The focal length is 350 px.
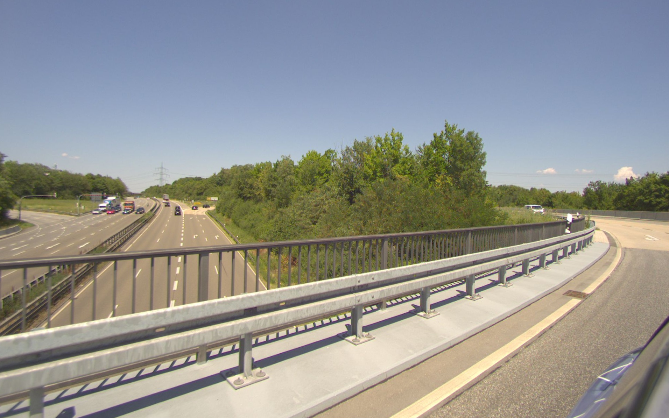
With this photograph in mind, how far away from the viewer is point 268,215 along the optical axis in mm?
60167

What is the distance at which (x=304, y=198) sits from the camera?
54254 mm

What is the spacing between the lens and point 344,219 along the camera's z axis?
3864cm

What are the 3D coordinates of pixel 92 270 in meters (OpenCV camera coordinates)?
(-23.66, 5.80, 33.76)

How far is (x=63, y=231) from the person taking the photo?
6155 cm

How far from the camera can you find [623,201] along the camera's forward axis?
230 feet

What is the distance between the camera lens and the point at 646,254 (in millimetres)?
11949

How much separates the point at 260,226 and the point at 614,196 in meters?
78.4

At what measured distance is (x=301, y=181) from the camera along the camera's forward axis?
2408 inches

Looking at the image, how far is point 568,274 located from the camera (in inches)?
302

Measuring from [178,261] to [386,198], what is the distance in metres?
24.9

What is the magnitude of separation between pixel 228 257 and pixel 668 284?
4219 cm

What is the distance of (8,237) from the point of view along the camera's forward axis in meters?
53.7

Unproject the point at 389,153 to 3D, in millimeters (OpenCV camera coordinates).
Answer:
(6231, -6066, 39442)

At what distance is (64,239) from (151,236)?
11893 mm

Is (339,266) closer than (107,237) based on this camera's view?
Yes

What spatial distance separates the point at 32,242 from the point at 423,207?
180 feet

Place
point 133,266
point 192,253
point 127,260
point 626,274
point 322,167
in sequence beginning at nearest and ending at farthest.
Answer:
point 626,274 → point 133,266 → point 127,260 → point 192,253 → point 322,167

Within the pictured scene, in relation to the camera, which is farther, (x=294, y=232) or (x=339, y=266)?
(x=294, y=232)

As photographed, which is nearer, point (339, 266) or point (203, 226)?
point (339, 266)

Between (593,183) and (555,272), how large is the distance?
295 ft

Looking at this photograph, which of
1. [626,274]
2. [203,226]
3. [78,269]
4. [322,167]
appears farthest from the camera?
[203,226]

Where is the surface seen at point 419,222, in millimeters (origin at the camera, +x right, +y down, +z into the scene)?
(6758, 1006, 27634)
